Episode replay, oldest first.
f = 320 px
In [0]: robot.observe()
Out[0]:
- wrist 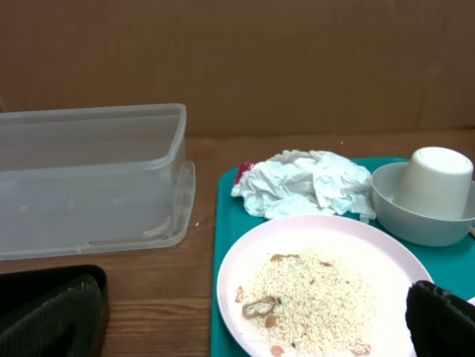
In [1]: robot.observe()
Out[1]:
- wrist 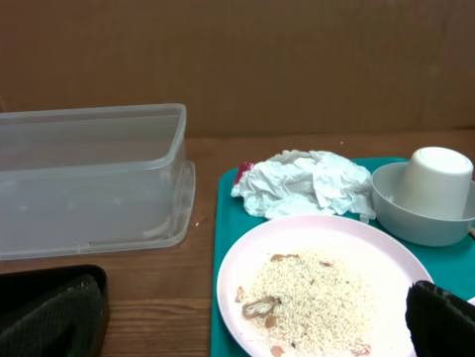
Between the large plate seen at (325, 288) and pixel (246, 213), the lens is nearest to the large plate seen at (325, 288).
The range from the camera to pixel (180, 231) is 373 mm.
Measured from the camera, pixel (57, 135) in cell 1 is 464 mm away.
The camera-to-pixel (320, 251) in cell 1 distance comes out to 318 mm.
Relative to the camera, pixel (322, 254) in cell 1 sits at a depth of 315 mm.
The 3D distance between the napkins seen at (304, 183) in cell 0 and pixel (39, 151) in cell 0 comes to 379 mm.
